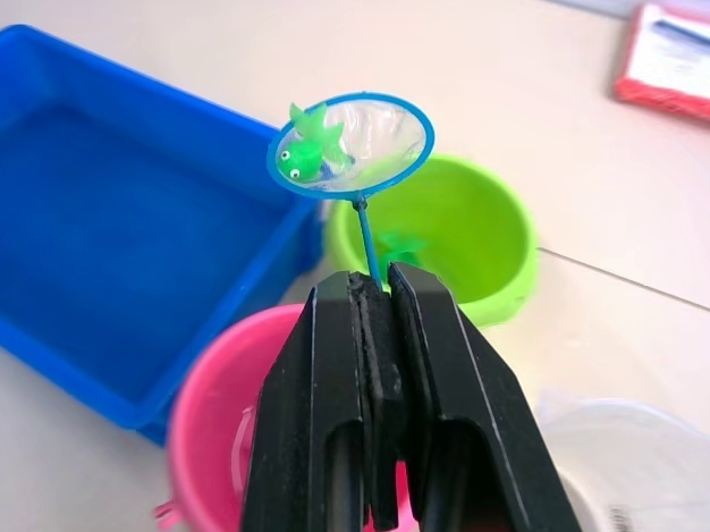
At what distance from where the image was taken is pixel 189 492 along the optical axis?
153mm

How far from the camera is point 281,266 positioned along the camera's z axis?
0.26 m

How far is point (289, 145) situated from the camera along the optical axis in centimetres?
19.3

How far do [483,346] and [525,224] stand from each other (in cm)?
20.5

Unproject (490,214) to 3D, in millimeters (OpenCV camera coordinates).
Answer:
(83, -31, 272)

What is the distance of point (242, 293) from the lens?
0.23 m

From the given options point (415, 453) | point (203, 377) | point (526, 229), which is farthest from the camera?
point (526, 229)

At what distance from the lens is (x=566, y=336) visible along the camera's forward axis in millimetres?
293

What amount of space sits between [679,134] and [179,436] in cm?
48.6

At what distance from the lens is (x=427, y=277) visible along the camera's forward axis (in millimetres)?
79

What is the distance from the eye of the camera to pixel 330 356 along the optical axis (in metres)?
0.06

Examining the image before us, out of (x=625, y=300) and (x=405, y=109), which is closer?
(x=405, y=109)

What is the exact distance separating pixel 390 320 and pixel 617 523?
229mm

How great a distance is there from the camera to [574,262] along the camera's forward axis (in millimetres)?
324

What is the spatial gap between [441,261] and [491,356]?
0.770 feet

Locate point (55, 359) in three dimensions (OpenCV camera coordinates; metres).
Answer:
(-0.147, 0.046, 0.214)

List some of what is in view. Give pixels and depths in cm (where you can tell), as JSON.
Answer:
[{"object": "lime green round bucket", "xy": [446, 238]}, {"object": "small green plastic fish", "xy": [310, 149], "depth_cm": 19.0}, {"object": "blue-ringed mesh net", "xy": [351, 144]}]

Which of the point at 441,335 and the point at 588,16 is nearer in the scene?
the point at 441,335
